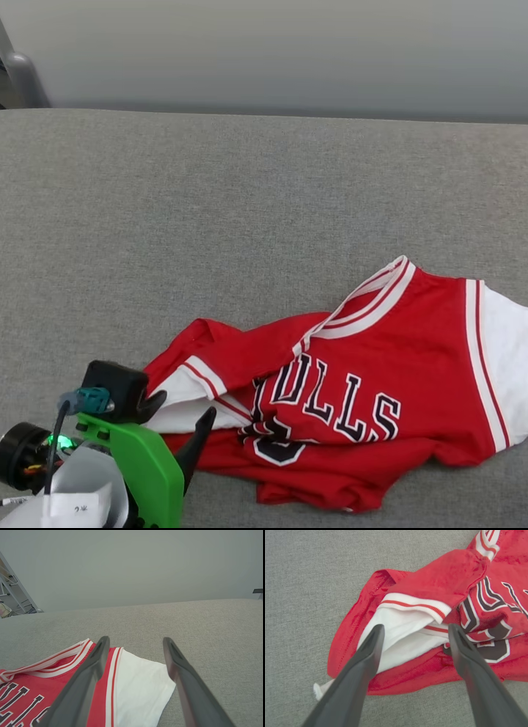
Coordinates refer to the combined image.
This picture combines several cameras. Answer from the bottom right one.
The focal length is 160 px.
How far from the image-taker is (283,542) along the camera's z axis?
21.5 cm

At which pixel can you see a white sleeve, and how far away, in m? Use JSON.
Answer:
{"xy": [403, 623], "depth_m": 0.129}

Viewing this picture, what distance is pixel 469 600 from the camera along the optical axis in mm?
138

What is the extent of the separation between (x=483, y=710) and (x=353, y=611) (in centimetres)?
15.3

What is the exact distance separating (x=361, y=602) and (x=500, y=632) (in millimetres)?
142

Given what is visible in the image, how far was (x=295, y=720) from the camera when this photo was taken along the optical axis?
15.9cm

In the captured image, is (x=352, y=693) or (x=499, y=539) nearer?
(x=352, y=693)

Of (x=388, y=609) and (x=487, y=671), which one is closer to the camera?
(x=487, y=671)

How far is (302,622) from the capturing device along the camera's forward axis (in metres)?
0.181

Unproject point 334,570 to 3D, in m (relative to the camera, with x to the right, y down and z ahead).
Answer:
(-0.076, -0.073, 0.202)

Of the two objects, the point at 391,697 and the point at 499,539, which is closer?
the point at 391,697

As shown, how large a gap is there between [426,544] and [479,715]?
0.730 feet

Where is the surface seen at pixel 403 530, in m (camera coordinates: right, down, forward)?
(0.011, -0.144, 0.230)

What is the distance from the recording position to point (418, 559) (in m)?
0.213

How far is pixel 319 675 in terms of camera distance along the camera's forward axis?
16.8 cm

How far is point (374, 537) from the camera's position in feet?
0.731

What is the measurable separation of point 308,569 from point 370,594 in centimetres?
8.7

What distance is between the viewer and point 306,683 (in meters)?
0.166
